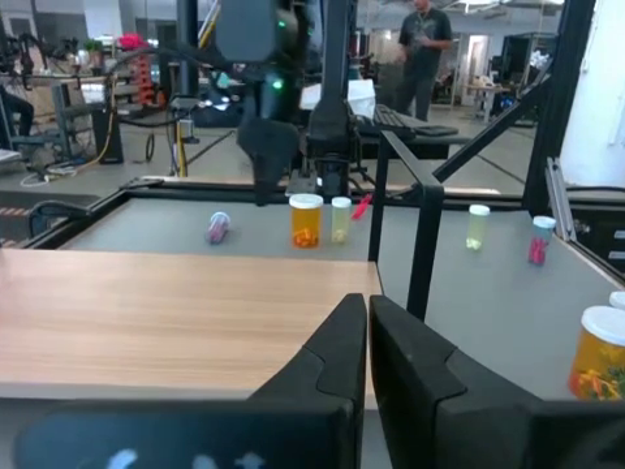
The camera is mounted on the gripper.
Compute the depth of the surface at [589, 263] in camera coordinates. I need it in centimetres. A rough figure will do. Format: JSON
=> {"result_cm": 54}
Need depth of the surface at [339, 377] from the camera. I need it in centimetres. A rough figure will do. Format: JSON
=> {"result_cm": 6}
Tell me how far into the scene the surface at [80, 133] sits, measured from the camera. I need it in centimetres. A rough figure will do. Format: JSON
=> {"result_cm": 342}
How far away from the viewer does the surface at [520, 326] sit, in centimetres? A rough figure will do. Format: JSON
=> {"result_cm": 41}
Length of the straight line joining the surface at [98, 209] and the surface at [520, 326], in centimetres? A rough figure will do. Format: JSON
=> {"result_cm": 61}
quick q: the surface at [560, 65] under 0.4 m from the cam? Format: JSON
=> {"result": false}
